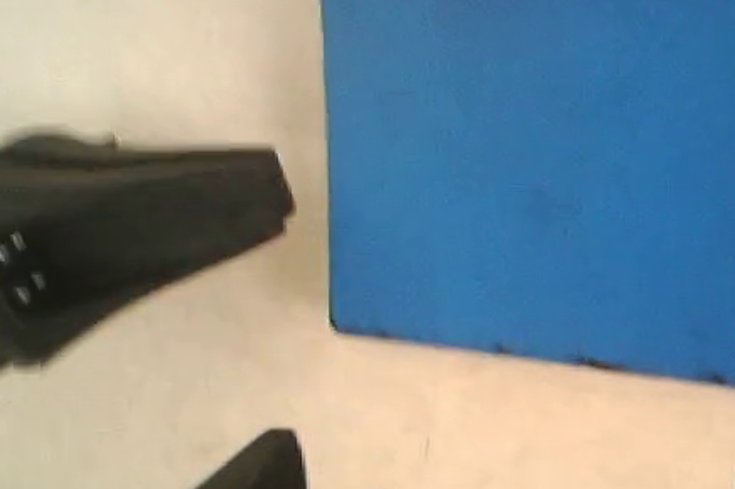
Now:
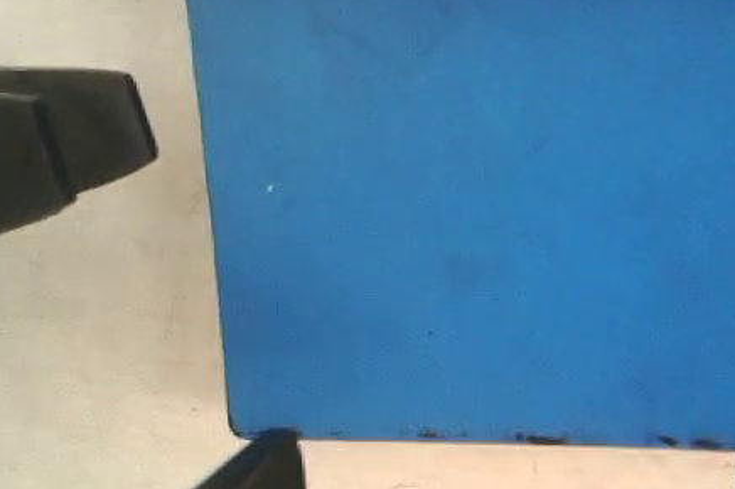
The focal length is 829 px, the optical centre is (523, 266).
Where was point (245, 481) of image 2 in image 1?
on the gripper
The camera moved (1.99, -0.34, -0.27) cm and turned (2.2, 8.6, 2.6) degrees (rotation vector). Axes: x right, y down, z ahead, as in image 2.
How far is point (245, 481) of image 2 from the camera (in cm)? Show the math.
In image 1: it moves with the camera, so can't triangulate
Depth ≈ 9.9 cm
